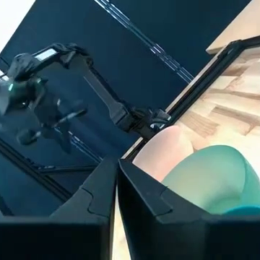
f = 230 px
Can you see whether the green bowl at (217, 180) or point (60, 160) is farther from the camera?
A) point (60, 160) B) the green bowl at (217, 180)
A)
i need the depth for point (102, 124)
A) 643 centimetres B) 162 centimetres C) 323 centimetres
B)
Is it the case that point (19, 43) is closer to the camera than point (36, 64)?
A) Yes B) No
B)
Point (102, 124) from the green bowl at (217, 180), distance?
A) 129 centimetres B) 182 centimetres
A)
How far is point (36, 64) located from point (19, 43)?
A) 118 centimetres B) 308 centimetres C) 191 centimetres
A)
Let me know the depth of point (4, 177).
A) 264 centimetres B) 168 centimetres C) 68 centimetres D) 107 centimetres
B)
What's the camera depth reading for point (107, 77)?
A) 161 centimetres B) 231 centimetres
A)
